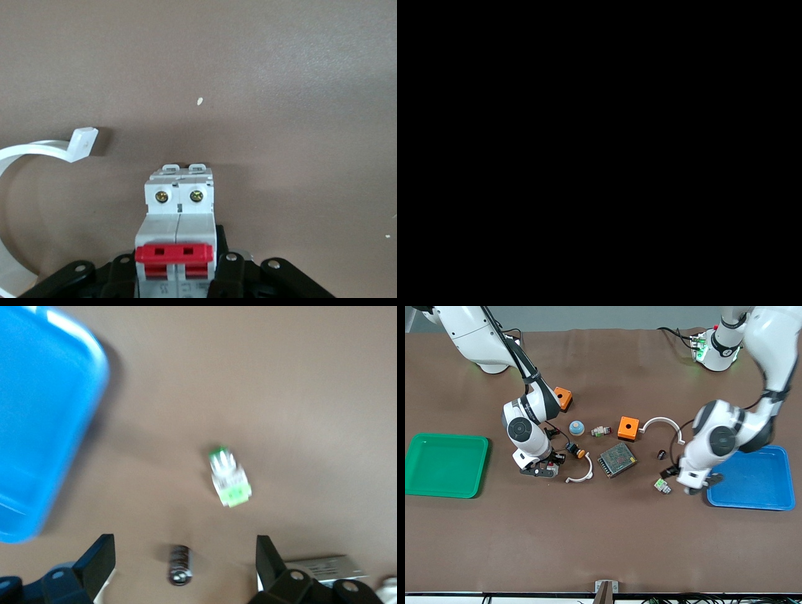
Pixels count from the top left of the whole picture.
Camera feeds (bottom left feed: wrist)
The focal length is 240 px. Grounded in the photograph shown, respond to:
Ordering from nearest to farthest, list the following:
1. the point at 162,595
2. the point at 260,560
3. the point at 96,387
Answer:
the point at 260,560, the point at 96,387, the point at 162,595

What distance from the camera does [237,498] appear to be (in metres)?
0.266

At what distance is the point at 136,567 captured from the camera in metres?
0.325

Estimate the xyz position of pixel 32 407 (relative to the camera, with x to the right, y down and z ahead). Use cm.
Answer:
(-18.9, -5.6, 26.8)

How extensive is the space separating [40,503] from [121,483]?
0.091 m

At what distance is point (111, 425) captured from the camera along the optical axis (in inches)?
10.82

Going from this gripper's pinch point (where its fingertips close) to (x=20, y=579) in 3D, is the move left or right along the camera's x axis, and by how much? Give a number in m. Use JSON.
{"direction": "left", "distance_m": 0.067}

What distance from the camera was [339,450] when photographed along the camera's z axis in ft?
0.940

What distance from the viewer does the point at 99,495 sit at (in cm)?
29.7

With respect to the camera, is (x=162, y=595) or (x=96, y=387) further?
(x=162, y=595)

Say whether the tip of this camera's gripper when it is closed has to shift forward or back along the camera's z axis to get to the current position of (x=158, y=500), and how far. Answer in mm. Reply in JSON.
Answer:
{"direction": "forward", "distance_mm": 136}

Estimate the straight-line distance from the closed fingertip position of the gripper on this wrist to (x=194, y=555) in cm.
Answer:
17.2

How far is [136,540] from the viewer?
31.4cm

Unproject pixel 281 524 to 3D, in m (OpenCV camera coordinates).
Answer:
(0.106, 0.087, 0.311)

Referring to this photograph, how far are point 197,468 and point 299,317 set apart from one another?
196 millimetres

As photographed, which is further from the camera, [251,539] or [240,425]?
[251,539]

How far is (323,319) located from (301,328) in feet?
0.077

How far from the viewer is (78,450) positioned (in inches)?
11.09

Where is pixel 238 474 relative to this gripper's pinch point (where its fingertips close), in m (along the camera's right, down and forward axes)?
(0.051, -0.045, 0.096)

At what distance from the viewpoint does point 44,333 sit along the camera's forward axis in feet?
0.815

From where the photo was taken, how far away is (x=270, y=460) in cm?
28.9

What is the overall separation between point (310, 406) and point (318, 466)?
72mm

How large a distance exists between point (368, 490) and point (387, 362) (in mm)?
152

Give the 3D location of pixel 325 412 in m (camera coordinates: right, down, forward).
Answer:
(0.144, -0.053, 0.275)

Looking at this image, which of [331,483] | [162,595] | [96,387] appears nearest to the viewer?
[96,387]

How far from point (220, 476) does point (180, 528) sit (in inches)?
3.80

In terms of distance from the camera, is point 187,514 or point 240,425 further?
point 187,514
